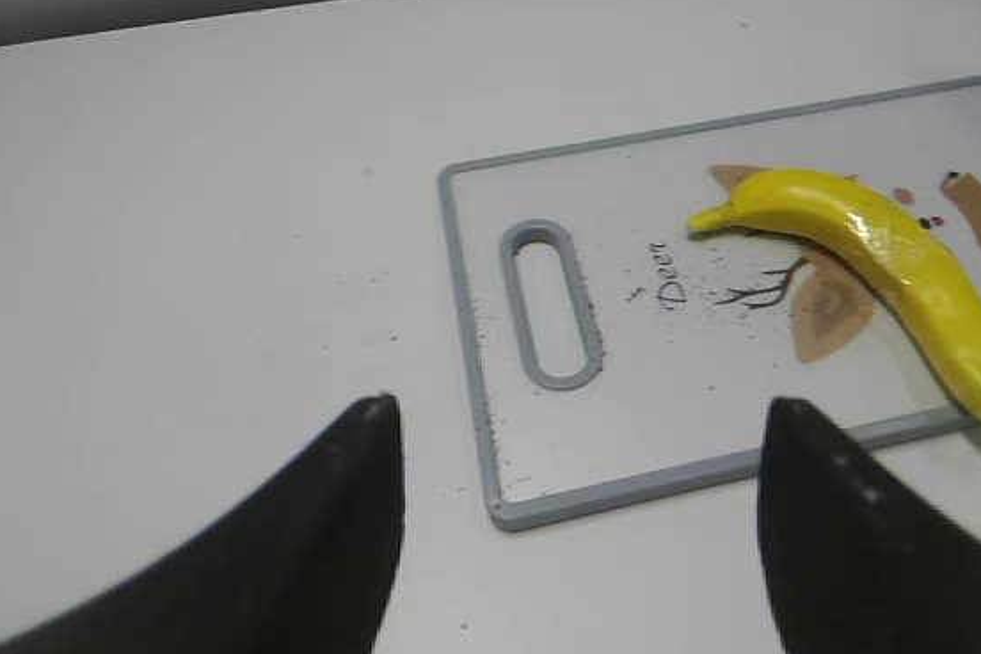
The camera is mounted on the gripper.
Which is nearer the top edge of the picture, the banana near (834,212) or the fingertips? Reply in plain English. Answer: The banana near (834,212) is closer to the top edge than the fingertips.
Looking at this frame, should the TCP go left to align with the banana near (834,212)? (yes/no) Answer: no
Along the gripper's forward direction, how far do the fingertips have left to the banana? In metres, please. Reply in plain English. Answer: For the fingertips to be even with the banana, the arm must advance 0.320m.
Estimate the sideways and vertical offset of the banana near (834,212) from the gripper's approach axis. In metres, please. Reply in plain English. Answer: Aligning the claw with the banana near (834,212) in the end effector's frame takes 0.133m right and 0.075m down.
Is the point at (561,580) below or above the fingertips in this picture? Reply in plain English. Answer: In the picture, the point at (561,580) is below the fingertips.
